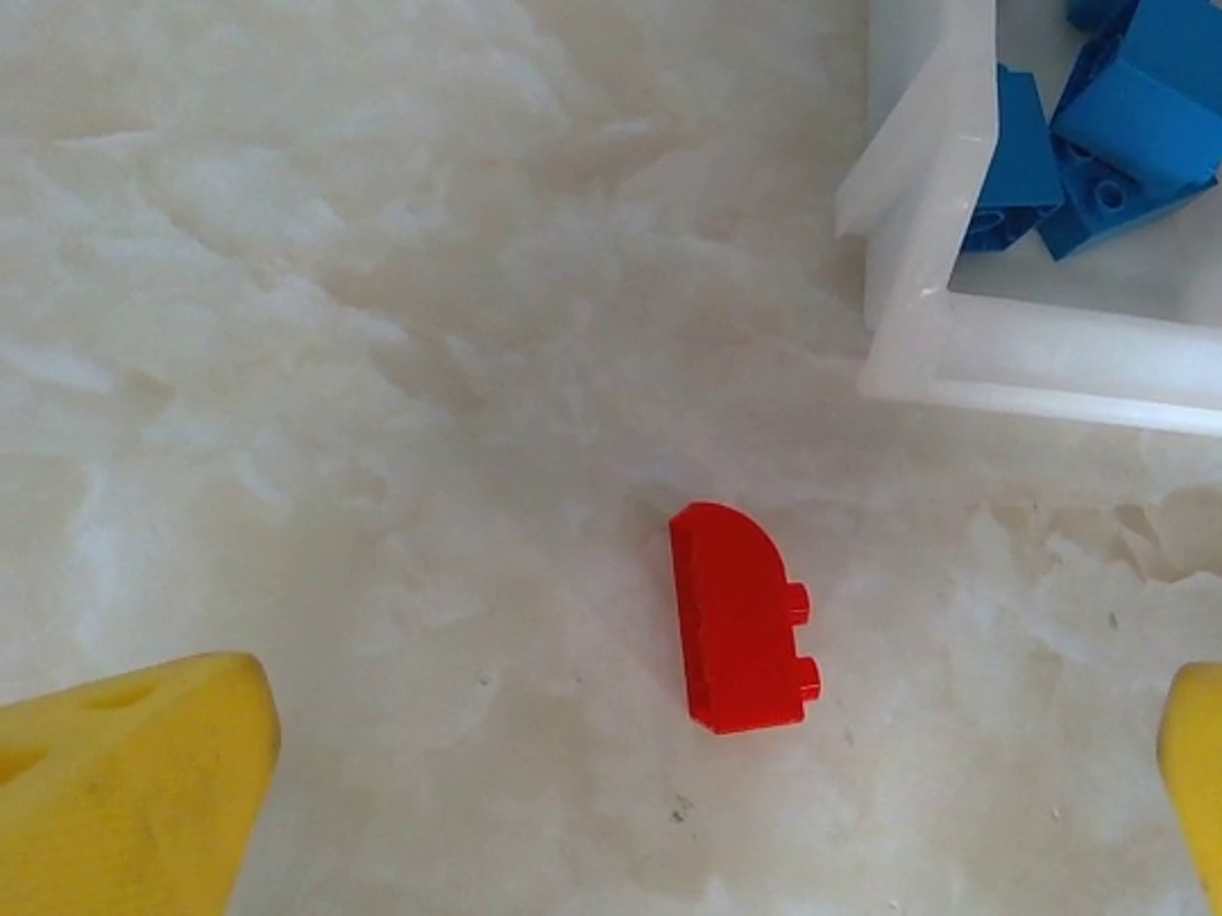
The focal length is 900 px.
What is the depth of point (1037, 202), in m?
0.23
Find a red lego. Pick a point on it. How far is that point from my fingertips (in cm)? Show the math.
Where the fingertips would meet: pixel (718, 704), depth ≈ 9.4 cm
Red lego: pixel (749, 679), depth ≈ 18.4 cm
Ahead = object depth - fingertip depth = 18.4 - 9.4 = 9.0 cm
Right of the fingertips ≈ 0.7 cm
Down from the fingertips ≈ 2.8 cm
Straight-line distance = √(ahead² + right² + down²) = √(9.0² + 0.7² + 2.8²) = 9.5 cm
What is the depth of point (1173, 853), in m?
0.22
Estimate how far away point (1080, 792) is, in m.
0.22
